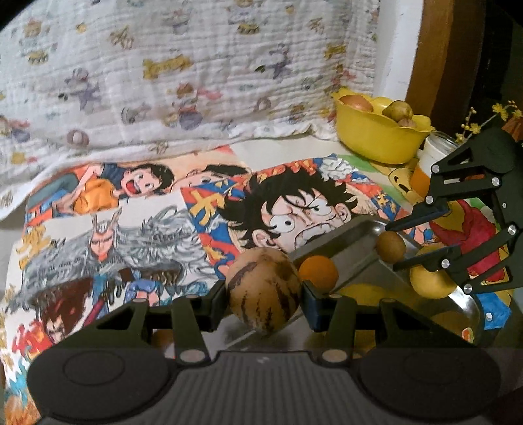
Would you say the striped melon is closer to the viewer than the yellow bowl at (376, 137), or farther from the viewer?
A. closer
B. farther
A
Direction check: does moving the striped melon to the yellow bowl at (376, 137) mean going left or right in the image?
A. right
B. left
A
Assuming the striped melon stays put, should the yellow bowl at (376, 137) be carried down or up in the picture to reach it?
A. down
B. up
A
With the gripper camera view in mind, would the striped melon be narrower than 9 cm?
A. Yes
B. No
A
